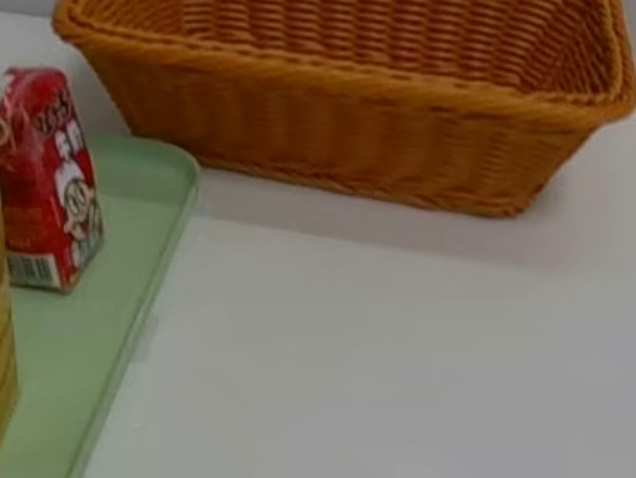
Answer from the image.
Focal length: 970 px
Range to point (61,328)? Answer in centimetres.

41.8

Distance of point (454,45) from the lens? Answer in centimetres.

60.9

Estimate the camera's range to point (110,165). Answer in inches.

20.6

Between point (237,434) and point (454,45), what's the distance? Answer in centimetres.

32.2

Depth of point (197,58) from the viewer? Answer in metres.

0.457

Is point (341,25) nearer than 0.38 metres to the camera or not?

Nope

